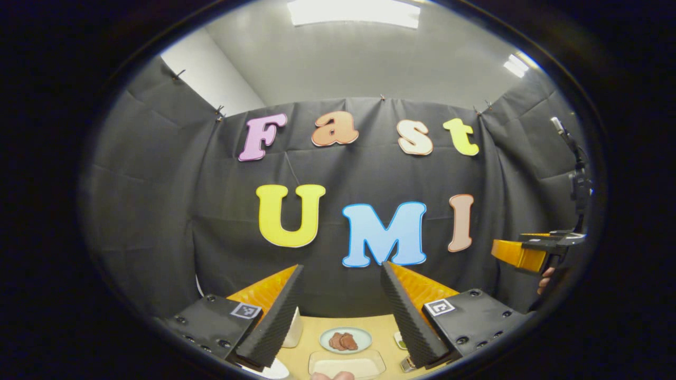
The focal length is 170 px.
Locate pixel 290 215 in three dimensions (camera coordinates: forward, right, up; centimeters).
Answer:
(73.8, -22.0, -11.8)

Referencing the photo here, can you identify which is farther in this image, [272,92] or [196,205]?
[272,92]

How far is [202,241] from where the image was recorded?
0.70 m

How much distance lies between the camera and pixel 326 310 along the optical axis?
0.64m

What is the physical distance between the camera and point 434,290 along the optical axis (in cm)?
8.3

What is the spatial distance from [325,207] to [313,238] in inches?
6.52

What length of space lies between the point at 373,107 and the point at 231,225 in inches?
41.80

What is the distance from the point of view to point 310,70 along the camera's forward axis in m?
1.50

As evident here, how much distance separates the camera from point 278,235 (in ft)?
2.32

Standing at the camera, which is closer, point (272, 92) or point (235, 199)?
point (235, 199)

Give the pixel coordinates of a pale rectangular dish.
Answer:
(346, 364)

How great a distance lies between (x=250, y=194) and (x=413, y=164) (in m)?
0.81

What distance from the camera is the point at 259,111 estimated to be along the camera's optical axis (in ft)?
3.02

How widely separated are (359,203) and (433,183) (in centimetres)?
36.4

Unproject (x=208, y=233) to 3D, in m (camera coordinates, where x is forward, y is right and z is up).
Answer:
(0.710, -0.728, -0.262)

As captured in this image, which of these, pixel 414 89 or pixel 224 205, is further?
pixel 414 89

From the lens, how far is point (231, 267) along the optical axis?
67.2cm

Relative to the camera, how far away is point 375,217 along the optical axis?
686mm
